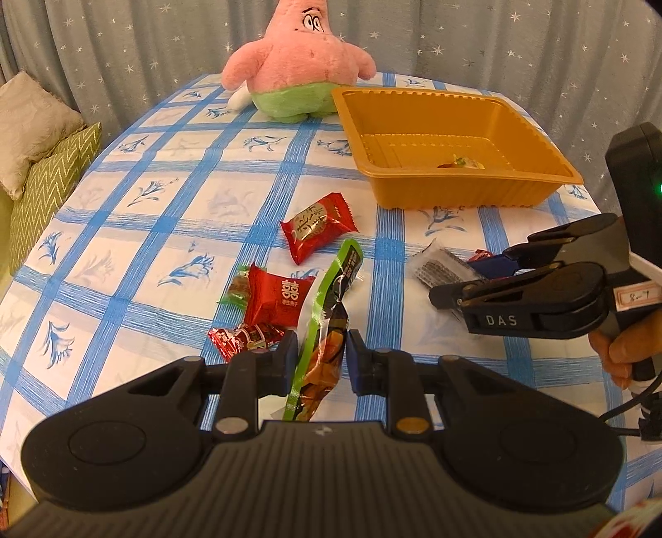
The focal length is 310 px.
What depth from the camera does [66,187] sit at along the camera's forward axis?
62.0 cm

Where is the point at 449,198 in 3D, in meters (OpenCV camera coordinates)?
(0.130, -0.066, 0.294)

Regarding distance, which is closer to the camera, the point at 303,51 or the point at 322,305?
the point at 322,305

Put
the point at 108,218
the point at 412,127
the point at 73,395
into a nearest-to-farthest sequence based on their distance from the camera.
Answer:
the point at 73,395, the point at 108,218, the point at 412,127

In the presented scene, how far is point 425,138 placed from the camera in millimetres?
403

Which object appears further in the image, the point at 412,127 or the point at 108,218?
the point at 412,127

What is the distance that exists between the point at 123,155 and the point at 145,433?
50.6 cm

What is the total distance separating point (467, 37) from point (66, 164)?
1115 millimetres

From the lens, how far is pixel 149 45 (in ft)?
2.03

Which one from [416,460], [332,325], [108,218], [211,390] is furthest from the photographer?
[108,218]

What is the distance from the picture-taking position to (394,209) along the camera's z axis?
1.036 ft

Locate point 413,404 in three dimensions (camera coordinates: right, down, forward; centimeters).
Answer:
(2.2, 3.5, 6.8)

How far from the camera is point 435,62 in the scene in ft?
2.08

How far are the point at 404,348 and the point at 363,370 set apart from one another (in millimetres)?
134

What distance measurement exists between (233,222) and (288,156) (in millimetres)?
125

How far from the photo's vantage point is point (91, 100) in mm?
756

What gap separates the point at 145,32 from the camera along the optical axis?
1.909 ft

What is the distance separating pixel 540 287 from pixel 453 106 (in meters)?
0.36

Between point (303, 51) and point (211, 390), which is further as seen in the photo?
point (303, 51)

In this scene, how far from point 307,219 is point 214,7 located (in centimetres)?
69.8

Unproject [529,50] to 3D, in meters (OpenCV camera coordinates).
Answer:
(0.508, -0.521, 0.493)

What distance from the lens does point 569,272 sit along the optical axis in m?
0.13

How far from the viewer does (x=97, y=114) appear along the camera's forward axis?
0.81 m
